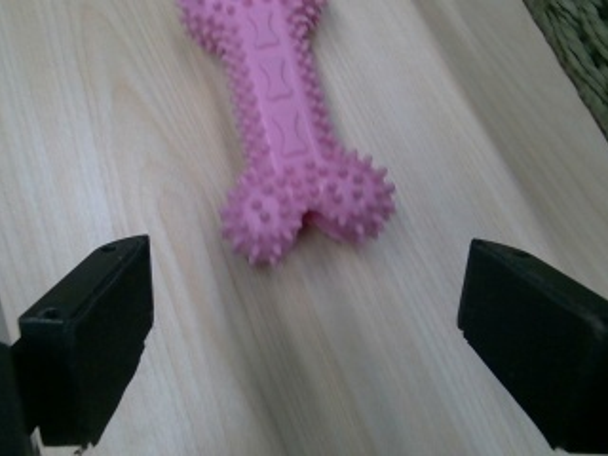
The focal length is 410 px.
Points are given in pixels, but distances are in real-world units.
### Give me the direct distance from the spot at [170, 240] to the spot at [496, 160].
Roughly 13.0 centimeters.

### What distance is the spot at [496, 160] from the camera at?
Roughly 16.8 centimeters.

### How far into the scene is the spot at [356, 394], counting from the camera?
Roughly 14.6 centimeters.

